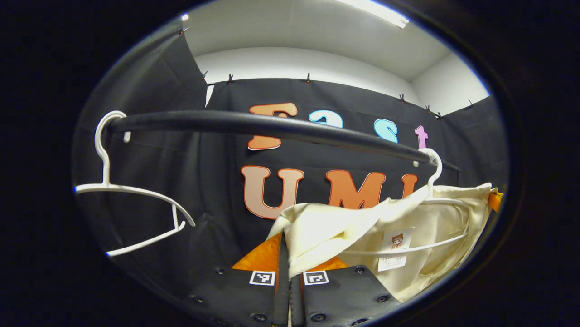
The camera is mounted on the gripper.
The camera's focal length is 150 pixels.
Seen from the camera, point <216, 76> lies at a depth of 918 millimeters.
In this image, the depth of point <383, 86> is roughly 792 millimeters.
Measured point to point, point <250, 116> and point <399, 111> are 1111 millimeters apart.
